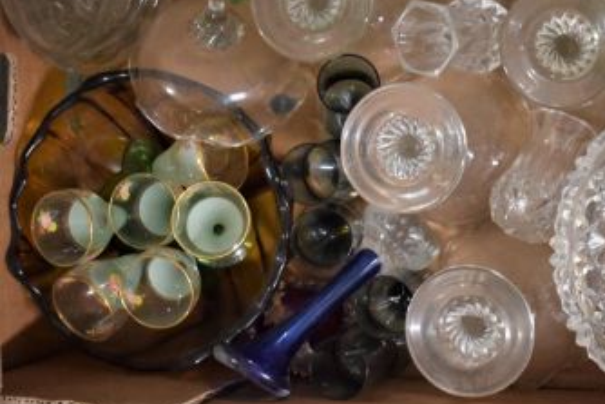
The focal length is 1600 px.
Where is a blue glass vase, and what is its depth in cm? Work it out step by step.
Pixel: (296, 330)
Edges: (243, 375), (375, 256)
Apparent size = √((375 − 243)² + (375 − 256)²) = 178 px
Real size ≈ 12.9 cm
Distance = focal length × real size ÷ apparent size = 1600 × 12.9 ÷ 178 = 116.0 cm
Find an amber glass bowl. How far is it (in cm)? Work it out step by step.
Pixel: (96, 169)
Edges: (38, 125), (249, 325)
Apparent size = √((249 − 38)² + (325 − 125)²) = 291 px
Real size ≈ 21.8 cm
Distance = focal length × real size ÷ apparent size = 1600 × 21.8 ÷ 291 = 119.9 cm
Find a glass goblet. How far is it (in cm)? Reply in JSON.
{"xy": [214, 28], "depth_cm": 115.8}
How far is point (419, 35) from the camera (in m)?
1.13
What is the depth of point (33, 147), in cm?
116.6
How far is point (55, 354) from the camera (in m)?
1.22
